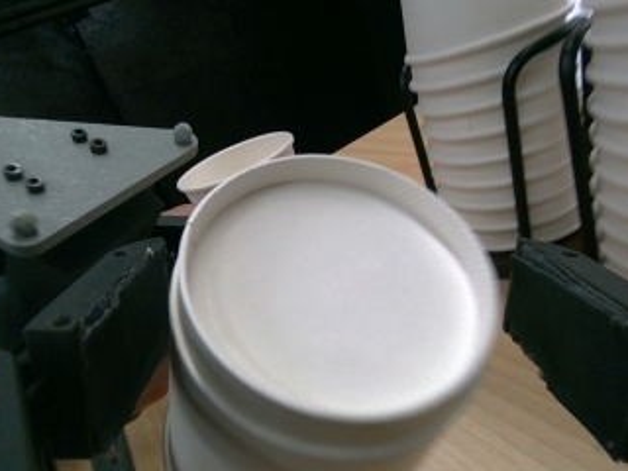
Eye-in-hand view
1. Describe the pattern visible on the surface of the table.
wood grain
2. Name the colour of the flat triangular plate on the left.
grey
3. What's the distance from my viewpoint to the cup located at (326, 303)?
81 mm
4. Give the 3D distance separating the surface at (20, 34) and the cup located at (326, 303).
1166 mm
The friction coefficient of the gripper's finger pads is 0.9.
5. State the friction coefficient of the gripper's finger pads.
The friction coefficient of the gripper's finger pads is 0.9.
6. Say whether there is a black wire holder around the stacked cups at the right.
yes, there is
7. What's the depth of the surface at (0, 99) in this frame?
933 mm
